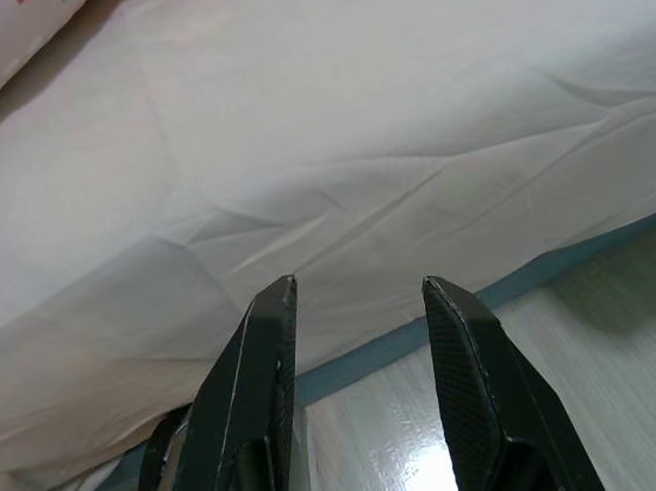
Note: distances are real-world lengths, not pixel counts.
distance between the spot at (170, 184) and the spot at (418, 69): 113mm
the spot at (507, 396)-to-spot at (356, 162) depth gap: 119mm
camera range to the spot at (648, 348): 545mm
